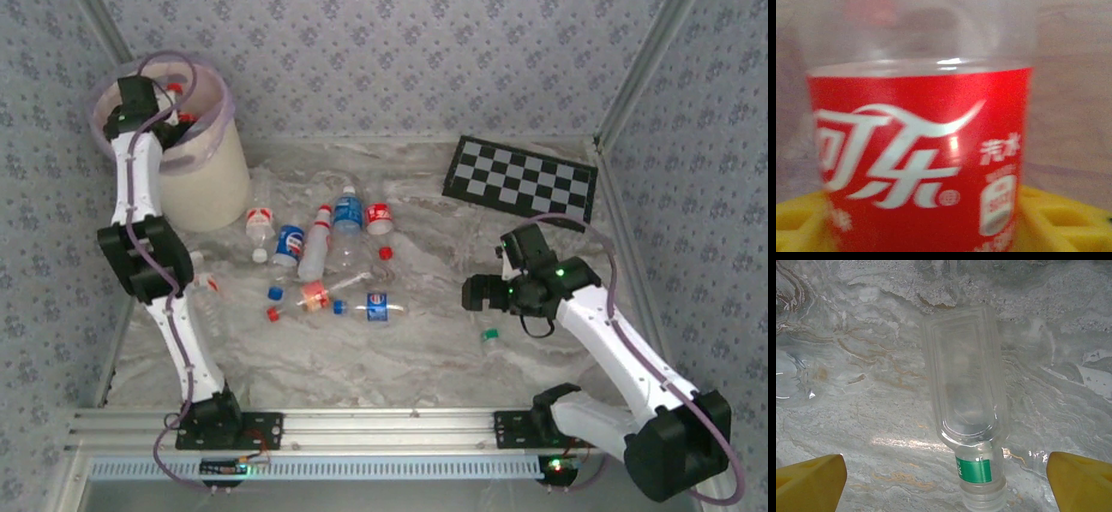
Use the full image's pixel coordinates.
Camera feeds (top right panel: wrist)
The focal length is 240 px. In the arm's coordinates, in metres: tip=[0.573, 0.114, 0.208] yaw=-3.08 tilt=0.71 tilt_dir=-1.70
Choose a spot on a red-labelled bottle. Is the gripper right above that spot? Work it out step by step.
Red-labelled bottle: pixel (920, 162)
Spot straight below the gripper: (925, 196)
Offset right in the picture ~ -0.008 m
Offset up in the picture ~ 0.013 m
Picture right, in the arm's axes = (cos(yaw), sin(yaw)) = (cos(-3.08), sin(-3.08)) = (-0.998, -0.062)
Picture up, in the arm's axes = (-sin(yaw), cos(yaw)) = (0.062, -0.998)
Move = offset right * picture right + offset up * picture up = -0.008 * (-0.998, -0.062) + 0.013 * (0.062, -0.998) = (0.009, -0.012) m
New position = tip + move = (0.573, 0.114) + (0.009, -0.012) = (0.582, 0.102) m
Distance to move = sqrt(0.009**2 + (-0.012)**2) = 0.015 m
Lined up (within 0.02 m)? 0.015 < 0.02, so yes
